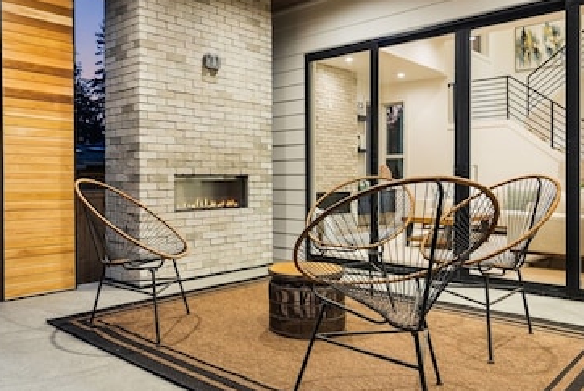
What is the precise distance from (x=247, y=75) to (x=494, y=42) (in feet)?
21.2

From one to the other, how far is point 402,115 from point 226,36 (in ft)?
16.7

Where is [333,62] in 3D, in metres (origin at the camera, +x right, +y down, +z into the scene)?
(0.63, -2.11, 7.51)

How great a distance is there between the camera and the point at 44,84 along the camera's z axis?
376 centimetres

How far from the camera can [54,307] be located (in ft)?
11.3

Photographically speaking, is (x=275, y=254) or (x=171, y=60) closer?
(x=171, y=60)

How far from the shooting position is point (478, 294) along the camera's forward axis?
13.6 feet

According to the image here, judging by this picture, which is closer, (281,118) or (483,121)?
(281,118)

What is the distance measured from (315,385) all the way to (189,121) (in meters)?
2.92

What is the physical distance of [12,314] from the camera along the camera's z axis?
10.7ft

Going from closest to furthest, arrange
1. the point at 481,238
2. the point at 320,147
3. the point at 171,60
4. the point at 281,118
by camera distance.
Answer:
the point at 481,238, the point at 171,60, the point at 281,118, the point at 320,147

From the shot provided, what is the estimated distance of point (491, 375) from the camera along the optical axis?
2427mm

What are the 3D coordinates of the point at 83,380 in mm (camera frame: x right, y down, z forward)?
(-984, 858, 2262)

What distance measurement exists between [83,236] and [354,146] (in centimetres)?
544

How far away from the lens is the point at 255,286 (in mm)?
4251

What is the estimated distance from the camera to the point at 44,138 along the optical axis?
12.4 feet

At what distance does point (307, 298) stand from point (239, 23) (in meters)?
3.29

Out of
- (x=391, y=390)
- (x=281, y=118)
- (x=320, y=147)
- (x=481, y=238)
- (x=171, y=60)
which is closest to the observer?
(x=481, y=238)

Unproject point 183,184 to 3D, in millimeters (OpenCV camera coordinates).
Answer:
(-1064, -109, 4596)

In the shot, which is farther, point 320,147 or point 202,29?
point 320,147

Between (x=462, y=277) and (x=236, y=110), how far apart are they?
268 centimetres

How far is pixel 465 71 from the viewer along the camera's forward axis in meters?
4.47

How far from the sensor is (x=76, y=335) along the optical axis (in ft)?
9.36
